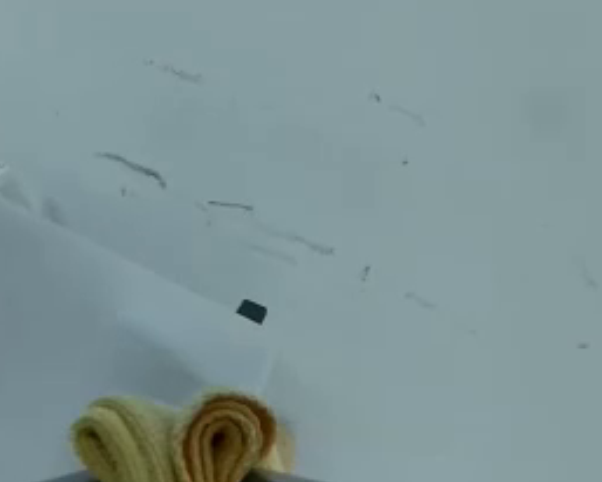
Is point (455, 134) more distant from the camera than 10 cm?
Yep
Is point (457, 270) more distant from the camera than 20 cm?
Yep
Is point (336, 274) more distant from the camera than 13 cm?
Yep
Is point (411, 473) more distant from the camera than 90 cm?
Nope
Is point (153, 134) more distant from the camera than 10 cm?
Yep
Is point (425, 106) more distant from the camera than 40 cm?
Nope
